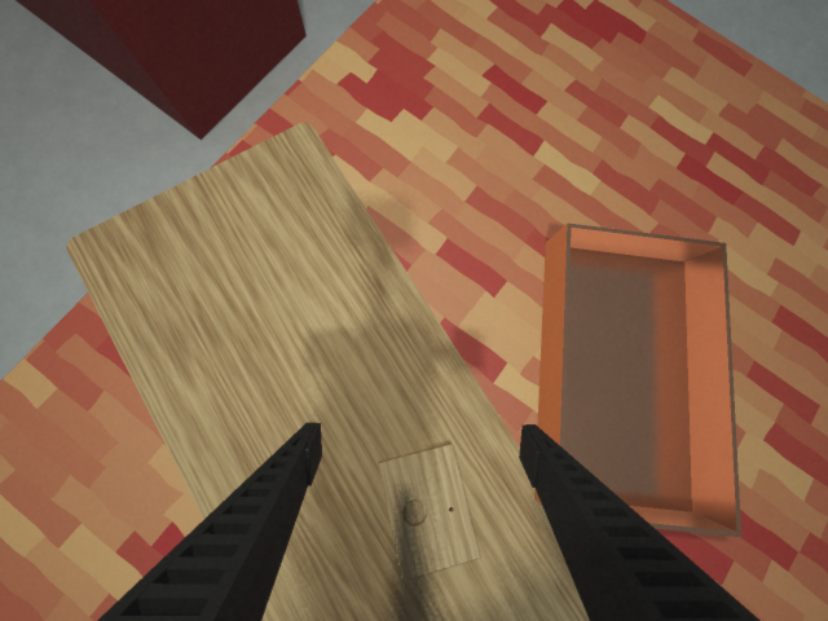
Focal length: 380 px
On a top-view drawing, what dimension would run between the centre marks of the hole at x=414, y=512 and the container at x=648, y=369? 24 centimetres.
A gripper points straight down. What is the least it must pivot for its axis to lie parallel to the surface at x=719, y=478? 0 degrees.
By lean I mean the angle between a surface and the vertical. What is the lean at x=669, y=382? 90 degrees.
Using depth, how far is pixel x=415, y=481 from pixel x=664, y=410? 26 centimetres.
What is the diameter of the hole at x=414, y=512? 2 centimetres.
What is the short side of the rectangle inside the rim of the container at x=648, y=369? 15 centimetres.
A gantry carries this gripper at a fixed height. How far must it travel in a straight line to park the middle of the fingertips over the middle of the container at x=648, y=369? 22 centimetres.
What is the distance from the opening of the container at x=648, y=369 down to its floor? 5 centimetres.
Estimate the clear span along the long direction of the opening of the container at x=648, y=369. 25 centimetres.
